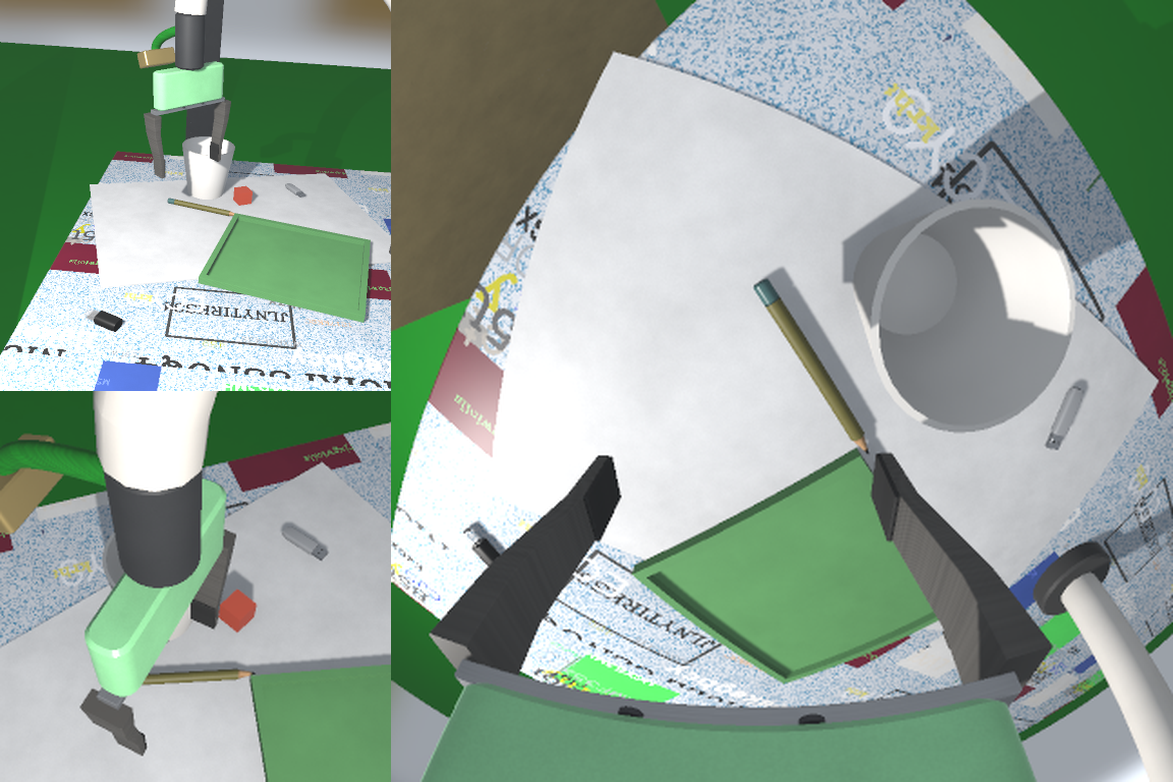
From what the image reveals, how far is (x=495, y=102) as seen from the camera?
41.2 cm

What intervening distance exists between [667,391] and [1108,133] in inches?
51.56

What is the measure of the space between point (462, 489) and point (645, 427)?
0.585 ft

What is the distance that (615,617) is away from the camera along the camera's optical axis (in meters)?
0.32

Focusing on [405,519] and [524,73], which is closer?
[405,519]

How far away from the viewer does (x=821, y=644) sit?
1.118ft

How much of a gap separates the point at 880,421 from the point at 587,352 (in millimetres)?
177

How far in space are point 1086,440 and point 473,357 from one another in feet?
1.46

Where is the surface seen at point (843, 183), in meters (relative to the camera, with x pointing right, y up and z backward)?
(0.032, 0.105, -0.197)

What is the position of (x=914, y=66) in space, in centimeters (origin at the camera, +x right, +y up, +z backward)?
(7.3, 17.2, -17.2)

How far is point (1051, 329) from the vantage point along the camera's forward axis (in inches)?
6.02

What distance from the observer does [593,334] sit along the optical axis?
0.22 metres

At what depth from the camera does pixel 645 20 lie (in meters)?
0.54

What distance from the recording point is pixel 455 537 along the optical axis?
0.28m

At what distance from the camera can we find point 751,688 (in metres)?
0.38

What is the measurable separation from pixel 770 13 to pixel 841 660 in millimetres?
489

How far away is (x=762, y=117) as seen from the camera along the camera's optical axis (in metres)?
0.18

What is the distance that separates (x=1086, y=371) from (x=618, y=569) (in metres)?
0.38

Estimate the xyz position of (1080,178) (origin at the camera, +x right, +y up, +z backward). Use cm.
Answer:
(19.1, 13.2, -19.7)
